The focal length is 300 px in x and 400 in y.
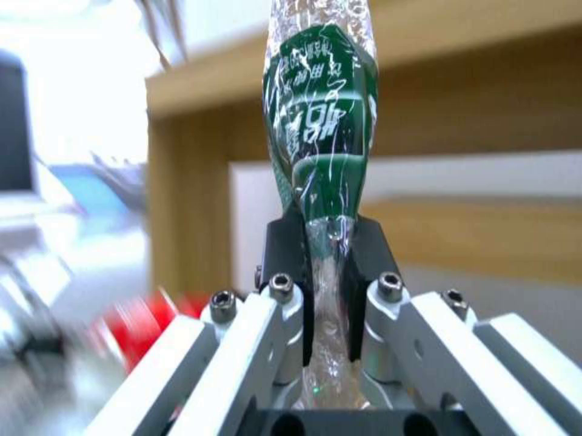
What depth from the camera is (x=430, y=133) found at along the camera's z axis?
846 mm

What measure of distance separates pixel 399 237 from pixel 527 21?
0.333m

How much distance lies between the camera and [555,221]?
1.586 ft

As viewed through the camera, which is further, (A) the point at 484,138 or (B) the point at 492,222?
(A) the point at 484,138

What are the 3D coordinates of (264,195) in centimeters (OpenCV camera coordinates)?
(-13.5, -8.6, 149.0)

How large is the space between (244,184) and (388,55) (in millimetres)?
1068

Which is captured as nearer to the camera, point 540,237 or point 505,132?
point 540,237

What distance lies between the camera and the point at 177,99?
0.841 m

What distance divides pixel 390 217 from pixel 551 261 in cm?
26.6

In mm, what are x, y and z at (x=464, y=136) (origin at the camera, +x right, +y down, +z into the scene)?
(473, -168, 806)

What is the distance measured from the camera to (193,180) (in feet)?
3.565

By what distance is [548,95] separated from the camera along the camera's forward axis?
697 millimetres

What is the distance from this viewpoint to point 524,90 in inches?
28.17

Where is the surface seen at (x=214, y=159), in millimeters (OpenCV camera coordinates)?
(-306, -174, 1172)

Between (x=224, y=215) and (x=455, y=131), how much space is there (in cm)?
85.0

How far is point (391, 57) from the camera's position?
1.814 feet

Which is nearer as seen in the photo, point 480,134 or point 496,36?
point 496,36

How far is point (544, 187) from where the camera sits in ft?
3.317

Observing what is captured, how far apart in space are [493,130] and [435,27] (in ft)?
1.262

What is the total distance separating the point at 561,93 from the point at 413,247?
1.555ft

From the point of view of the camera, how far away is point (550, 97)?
69.7 cm
